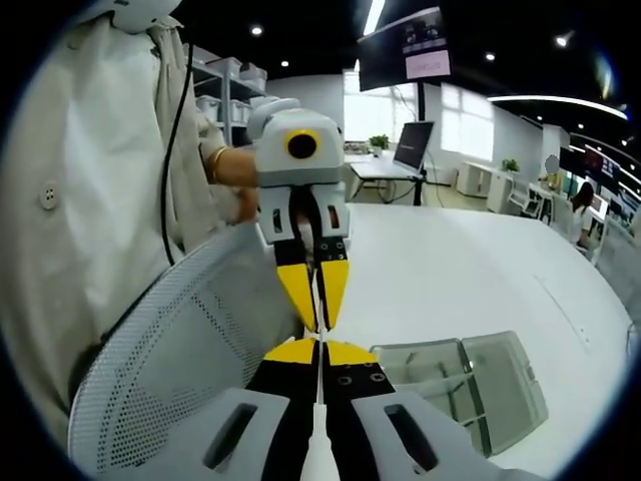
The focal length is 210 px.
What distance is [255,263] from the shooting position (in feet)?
0.90

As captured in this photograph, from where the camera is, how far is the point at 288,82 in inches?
146.03

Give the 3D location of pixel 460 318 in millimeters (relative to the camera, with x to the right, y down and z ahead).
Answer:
(228, 120, 277)

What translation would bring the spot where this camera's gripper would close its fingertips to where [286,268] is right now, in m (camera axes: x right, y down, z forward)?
(-0.028, -0.045, 0.022)

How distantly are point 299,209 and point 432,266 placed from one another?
0.34 meters

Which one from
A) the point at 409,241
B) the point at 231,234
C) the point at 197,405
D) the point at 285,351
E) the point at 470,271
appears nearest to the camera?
the point at 285,351

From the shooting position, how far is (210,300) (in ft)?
0.67

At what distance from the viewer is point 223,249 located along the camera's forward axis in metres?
0.23

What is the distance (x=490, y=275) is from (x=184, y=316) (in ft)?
1.80

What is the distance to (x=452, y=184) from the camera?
408.5cm

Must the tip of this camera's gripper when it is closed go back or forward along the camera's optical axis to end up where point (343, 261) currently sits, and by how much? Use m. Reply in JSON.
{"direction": "forward", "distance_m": 0.026}

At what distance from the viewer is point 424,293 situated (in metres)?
0.34

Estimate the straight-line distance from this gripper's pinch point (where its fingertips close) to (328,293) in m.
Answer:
0.03

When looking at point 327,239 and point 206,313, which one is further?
point 206,313

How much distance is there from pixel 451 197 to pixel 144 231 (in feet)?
14.08

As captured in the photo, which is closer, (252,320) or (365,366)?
(365,366)

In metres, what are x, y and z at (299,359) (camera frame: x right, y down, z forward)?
(-0.009, 0.050, 0.082)

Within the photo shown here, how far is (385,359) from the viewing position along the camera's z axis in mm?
212

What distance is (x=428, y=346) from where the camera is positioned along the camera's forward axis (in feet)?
0.66

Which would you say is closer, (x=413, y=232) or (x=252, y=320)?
(x=252, y=320)

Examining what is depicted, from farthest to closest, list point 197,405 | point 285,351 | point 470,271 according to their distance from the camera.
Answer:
point 470,271
point 197,405
point 285,351

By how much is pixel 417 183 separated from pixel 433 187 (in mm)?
3732

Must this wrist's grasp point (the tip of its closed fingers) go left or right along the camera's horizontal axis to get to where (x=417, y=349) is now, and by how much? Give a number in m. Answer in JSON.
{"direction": "right", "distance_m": 0.106}

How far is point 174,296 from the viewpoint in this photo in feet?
0.52

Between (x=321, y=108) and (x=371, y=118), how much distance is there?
3.627 feet

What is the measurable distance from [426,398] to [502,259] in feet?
1.49

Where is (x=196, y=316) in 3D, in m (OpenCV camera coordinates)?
(-0.126, 0.072, 0.180)
